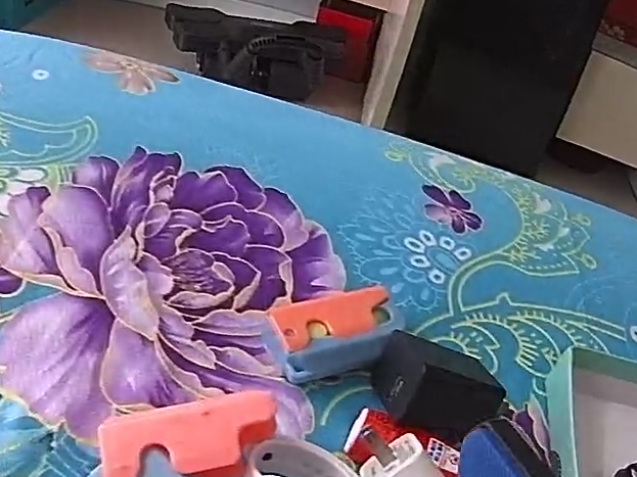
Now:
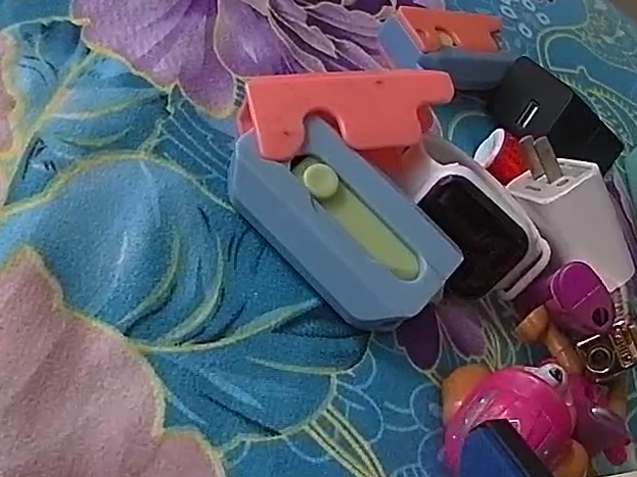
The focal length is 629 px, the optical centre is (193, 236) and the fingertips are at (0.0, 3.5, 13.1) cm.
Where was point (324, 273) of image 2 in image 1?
out of view
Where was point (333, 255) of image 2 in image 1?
out of view
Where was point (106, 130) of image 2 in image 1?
[3, 466]
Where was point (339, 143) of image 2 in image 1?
[170, 470]
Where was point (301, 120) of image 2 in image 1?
[138, 455]
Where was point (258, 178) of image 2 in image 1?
out of view
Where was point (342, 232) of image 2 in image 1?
out of view
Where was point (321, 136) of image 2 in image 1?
[156, 465]
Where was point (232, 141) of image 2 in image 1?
[92, 471]
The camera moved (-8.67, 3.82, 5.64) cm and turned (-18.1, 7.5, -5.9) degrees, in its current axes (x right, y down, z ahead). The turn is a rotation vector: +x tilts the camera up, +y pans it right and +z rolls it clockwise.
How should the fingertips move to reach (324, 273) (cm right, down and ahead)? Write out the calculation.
Same point in image 1: out of view, so can't triangulate
Estimated depth ≈ 16.6 cm
Right of the camera = (x − centre x) × depth / focal length = (324 − 193) × 16.6 / 629 = 3.5 cm
Down from the camera = (y − centre y) × depth / focal length = (273 − 236) × 16.6 / 629 = 1.0 cm
From the fingertips = (right, down, depth) − fingertips = (3.5, 1.0, 16.6) − (0.0, 3.5, 13.1) = (3.5, -2.5, 3.5) cm
Between the fingers? no
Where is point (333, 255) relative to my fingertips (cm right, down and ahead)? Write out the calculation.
Same point in image 1: out of view, so can't triangulate
Estimated depth ≈ 16.4 cm
Right of the camera = (x − centre x) × depth / focal length = (333 − 193) × 16.4 / 629 = 3.7 cm
Down from the camera = (y − centre y) × depth / focal length = (255 − 236) × 16.4 / 629 = 0.5 cm
From the fingertips = (right, down, depth) − fingertips = (3.7, 0.5, 16.4) − (0.0, 3.5, 13.1) = (3.7, -3.0, 3.3) cm
Between the fingers? no
